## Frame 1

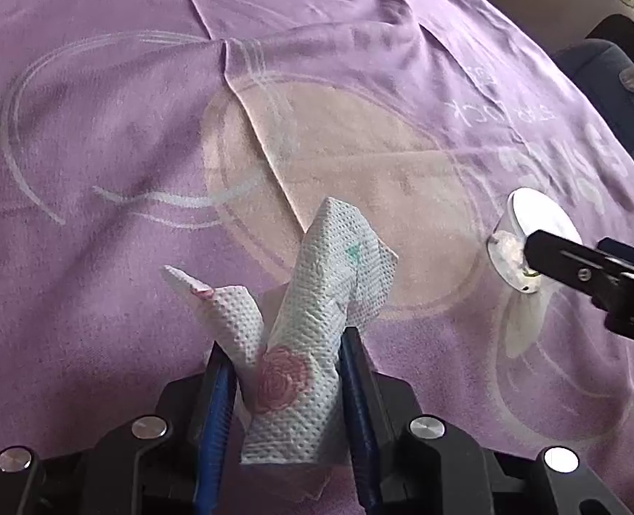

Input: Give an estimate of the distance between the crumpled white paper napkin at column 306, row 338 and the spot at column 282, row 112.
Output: 15.4 cm
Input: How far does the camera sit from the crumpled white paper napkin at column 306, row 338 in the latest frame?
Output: 10.5 cm
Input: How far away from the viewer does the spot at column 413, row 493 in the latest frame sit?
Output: 6.8 cm
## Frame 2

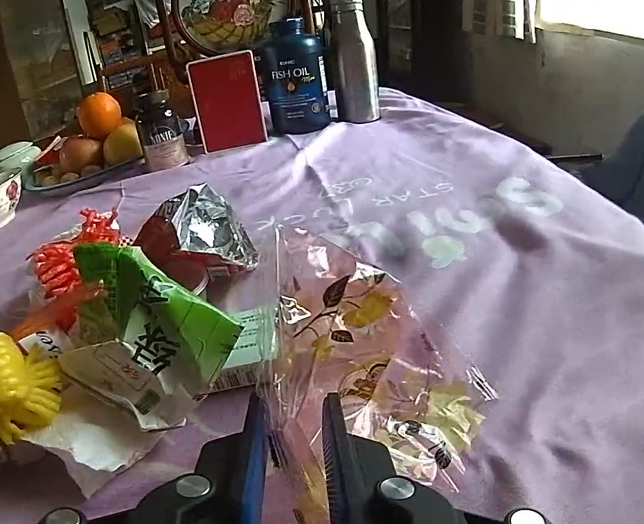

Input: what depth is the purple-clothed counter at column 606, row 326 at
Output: 19.8 cm
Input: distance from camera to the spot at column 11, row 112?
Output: 186.1 cm
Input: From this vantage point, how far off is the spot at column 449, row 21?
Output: 154.3 cm
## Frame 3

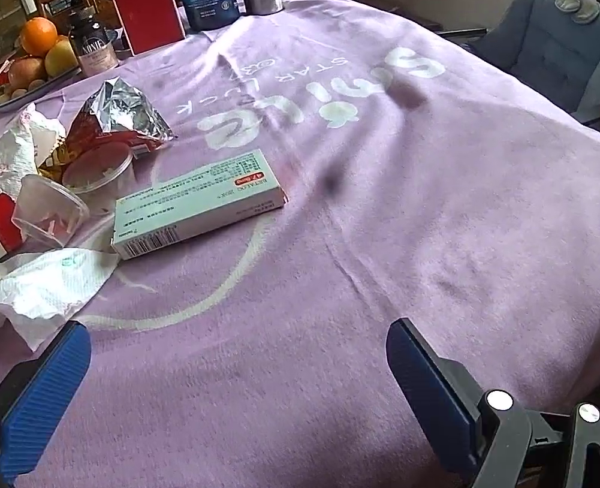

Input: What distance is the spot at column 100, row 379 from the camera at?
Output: 14.2 cm
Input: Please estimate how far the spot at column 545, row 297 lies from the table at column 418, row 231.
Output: 7.6 cm
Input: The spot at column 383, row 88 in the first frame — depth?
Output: 28.1 cm
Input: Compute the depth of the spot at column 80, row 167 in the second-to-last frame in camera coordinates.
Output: 57.8 cm
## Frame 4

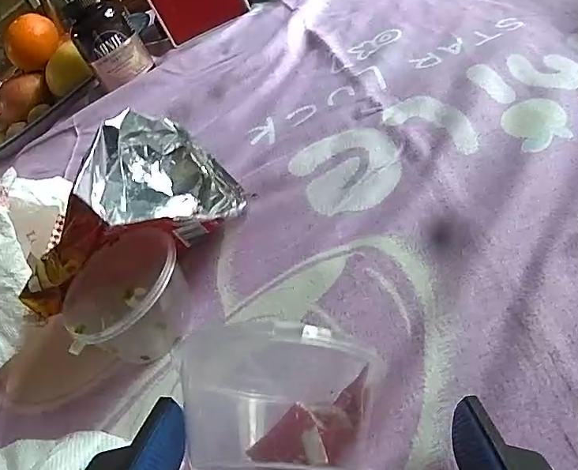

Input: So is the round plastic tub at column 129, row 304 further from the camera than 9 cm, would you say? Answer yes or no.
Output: yes
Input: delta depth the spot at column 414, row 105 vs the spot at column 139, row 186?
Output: 5.5 cm
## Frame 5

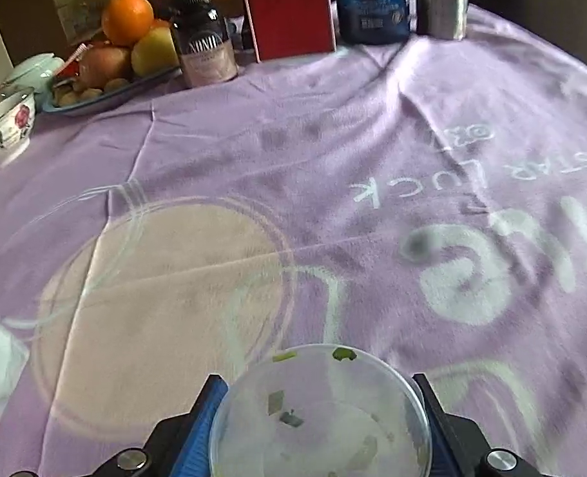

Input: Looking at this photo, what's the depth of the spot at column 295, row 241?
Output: 20.8 cm
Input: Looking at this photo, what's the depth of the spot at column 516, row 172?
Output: 22.4 cm
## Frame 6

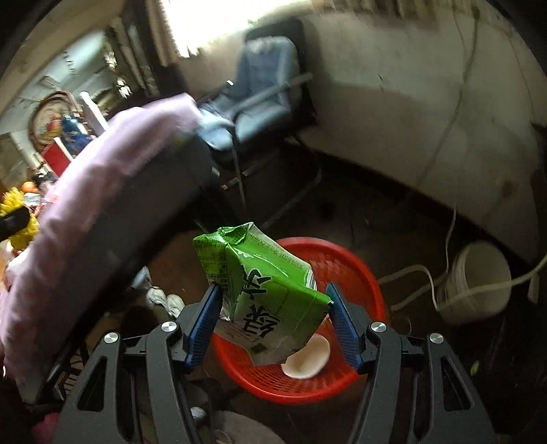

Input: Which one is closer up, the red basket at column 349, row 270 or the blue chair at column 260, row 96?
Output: the red basket
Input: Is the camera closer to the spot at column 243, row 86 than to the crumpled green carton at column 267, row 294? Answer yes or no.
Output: no
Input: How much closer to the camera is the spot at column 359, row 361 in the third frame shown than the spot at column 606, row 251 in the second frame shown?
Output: 11.5 cm
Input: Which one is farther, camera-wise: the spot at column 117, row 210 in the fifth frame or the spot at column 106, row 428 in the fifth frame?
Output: the spot at column 117, row 210 in the fifth frame
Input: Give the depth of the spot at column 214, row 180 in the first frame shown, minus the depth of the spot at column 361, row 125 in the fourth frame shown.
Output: -6.0 cm
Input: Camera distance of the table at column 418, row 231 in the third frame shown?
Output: 18.8 cm
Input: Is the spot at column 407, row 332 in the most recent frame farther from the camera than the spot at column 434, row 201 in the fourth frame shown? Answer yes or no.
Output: yes
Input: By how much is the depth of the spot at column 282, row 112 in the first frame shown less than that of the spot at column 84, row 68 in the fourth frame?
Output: 28.2 cm
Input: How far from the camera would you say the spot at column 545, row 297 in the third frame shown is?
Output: 14.3 cm
